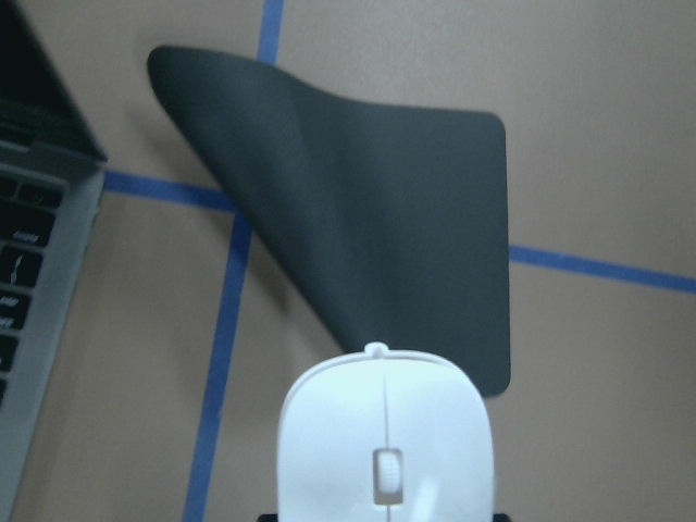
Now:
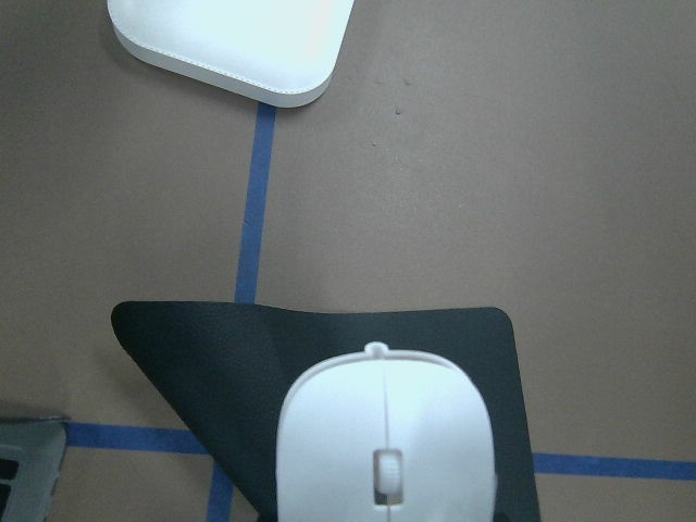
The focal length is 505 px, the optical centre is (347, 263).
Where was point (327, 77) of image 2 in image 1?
out of view
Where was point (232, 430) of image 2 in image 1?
[254, 183]
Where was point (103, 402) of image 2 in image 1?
[135, 155]
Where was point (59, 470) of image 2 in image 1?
[97, 208]
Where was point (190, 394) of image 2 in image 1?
[218, 146]
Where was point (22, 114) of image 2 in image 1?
out of view
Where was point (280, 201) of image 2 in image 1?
out of view
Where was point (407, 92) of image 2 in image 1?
out of view
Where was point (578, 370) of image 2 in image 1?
[557, 179]
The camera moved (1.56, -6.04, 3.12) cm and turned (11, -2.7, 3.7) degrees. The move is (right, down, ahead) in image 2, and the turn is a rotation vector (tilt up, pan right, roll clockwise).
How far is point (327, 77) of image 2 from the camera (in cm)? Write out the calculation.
In image 1: out of view, so can't triangulate
Depth by eye ≈ 27.3 cm
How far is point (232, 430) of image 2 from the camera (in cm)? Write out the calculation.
In image 1: (254, 183)
Lens distortion: small
Corrected for the turn = (254, 183) rotated by (-11, 2.7, -3.7) degrees = (278, 286)
Parallax in y = 286 - 430 = -144 px
Pixels from centre = 286 - 263 = 23 px
Depth = (focal length × move down - pixels from centre × move ahead) / parallax = (505 × (-6.04) - 23 × 3.12) / (-144) = (-3050.2 - 71.76) / (-144) = -3121.96 / (-144) = 21.7 cm
